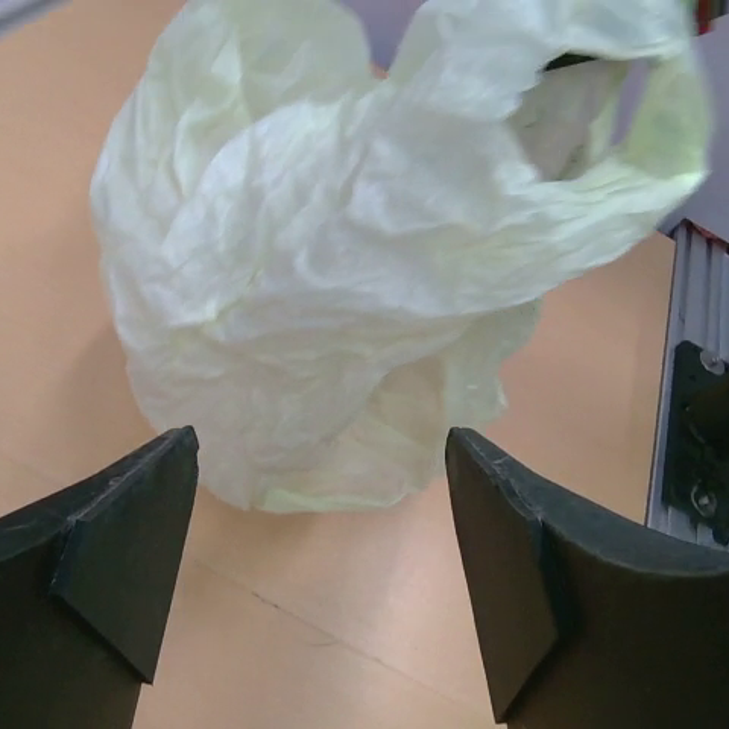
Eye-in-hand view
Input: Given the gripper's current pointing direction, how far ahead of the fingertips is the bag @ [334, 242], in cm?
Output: 8.5
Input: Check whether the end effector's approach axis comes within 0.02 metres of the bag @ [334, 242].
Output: yep
